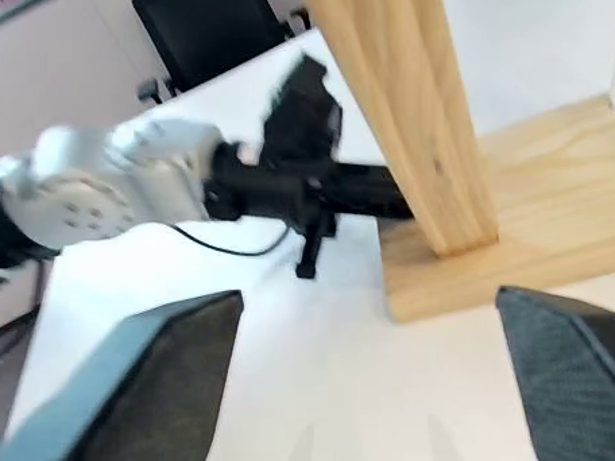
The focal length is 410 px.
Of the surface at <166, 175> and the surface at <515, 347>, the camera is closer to the surface at <515, 347>.
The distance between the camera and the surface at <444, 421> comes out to 6.8 in.
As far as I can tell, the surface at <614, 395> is 2.0 in from the camera.
